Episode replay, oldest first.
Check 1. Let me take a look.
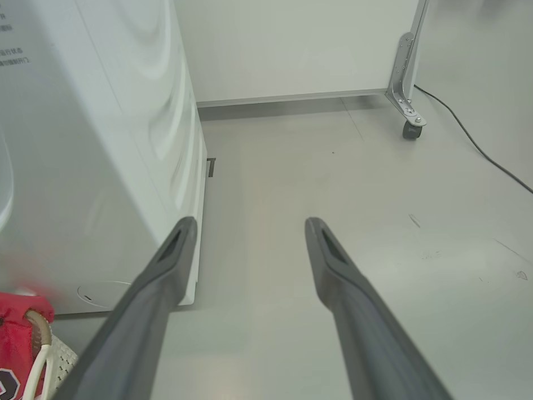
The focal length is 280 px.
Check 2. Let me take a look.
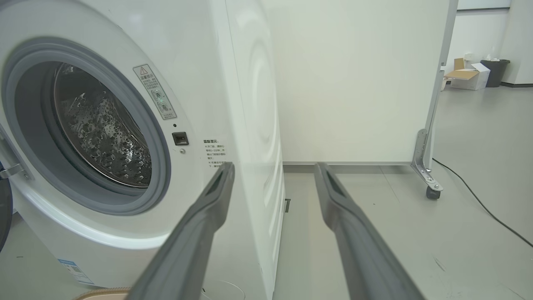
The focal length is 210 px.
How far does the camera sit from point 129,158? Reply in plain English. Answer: The depth is 61.3 cm.
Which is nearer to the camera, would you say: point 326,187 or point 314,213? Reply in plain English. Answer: Closer: point 326,187
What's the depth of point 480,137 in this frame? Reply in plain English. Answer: Somewhere near 125.7 cm.
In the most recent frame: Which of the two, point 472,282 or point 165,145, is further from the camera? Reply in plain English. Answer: The farther one is point 472,282.
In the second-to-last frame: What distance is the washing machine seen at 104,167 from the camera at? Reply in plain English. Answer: I'd say 24.3 cm.
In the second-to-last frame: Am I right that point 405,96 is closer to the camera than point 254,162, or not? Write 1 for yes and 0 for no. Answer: 0
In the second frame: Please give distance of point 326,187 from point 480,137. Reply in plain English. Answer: I'd say 182.4 cm.
